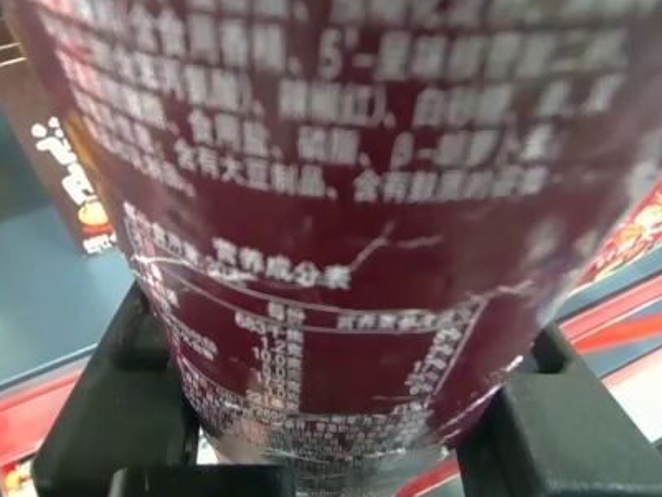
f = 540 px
[INFO] the spot at column 628, row 350 depth beyond the spot at column 0, row 436: 875 mm
[INFO] the spot at column 40, row 354 depth (from camera): 308 mm
[INFO] est. distance the spot at column 15, row 428 to the spot at column 0, row 436: 9 mm
[INFO] depth of the spot at column 15, row 428: 303 mm
[INFO] the spot at column 10, row 312 camera depth: 321 mm
[INFO] farther from viewpoint the spot at column 18, row 241 vs the spot at column 397, row 324: the spot at column 18, row 241
[INFO] measured distance the spot at column 18, row 241 to the spot at column 10, row 312: 54 mm
